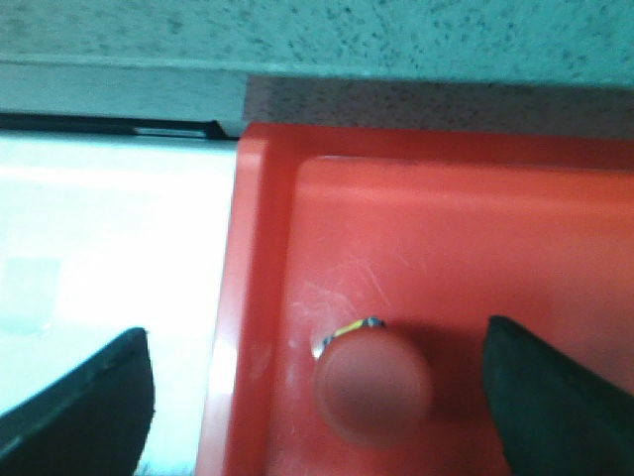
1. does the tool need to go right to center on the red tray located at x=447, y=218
yes
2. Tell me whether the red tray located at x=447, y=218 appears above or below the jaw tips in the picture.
above
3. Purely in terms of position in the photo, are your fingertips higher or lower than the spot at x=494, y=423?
higher
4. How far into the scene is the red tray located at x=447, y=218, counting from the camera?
roughly 9.3 inches
